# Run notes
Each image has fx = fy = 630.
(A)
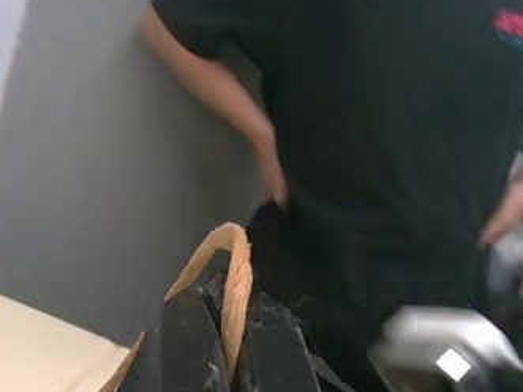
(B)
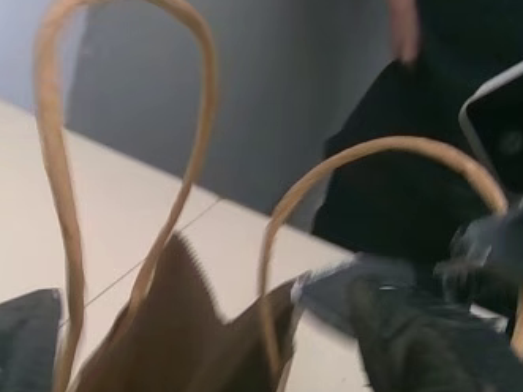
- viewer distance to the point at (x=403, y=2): 939 millimetres
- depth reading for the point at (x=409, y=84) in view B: 918 millimetres
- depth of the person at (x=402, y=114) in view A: 903 millimetres
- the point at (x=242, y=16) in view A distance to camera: 918 millimetres
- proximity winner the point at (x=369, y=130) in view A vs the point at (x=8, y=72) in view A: the point at (x=369, y=130) in view A
